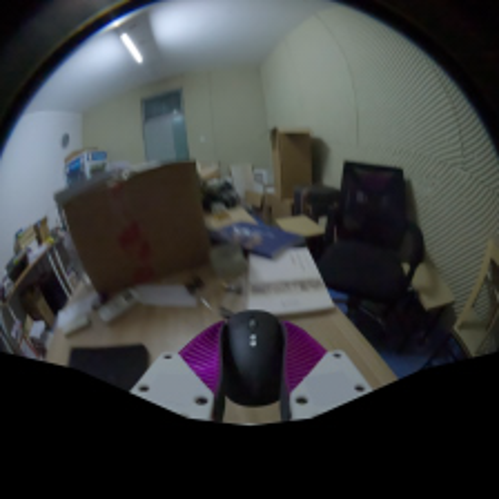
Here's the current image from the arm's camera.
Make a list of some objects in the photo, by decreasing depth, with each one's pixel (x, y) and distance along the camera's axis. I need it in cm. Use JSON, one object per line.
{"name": "brown cardboard box", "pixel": [252, 199], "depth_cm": 282.7}
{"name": "brown cardboard box", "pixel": [275, 208], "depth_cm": 231.9}
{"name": "brown cardboard box", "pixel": [290, 148], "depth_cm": 179.3}
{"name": "black office chair", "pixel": [373, 255], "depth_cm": 97.4}
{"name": "brown cardboard box", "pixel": [148, 226], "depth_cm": 45.6}
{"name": "white book", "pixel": [290, 284], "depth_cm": 42.4}
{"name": "white power strip", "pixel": [116, 306], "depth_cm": 39.9}

